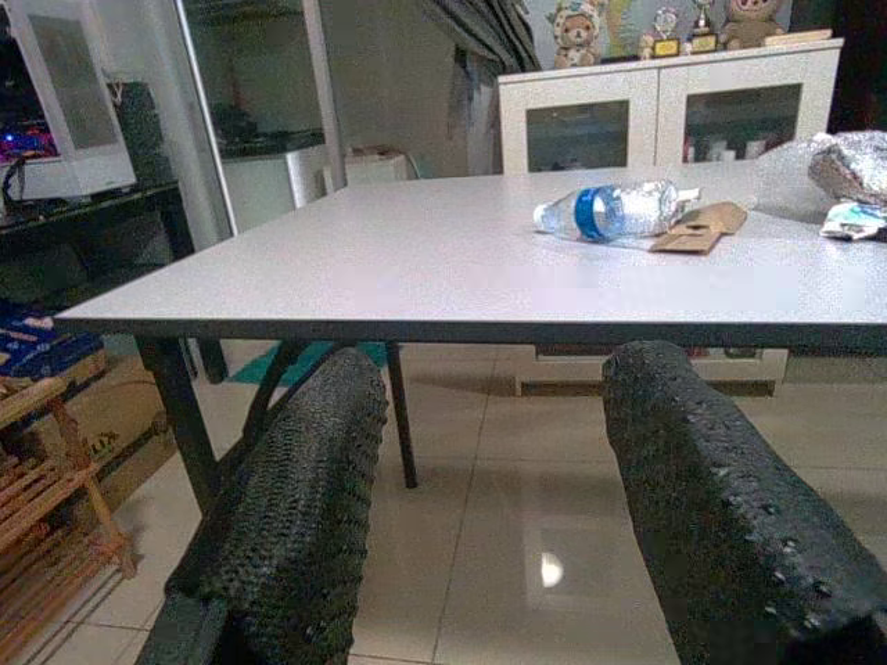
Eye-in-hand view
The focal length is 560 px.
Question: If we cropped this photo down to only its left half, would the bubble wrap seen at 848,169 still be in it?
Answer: no

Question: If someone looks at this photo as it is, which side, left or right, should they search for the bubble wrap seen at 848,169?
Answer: right

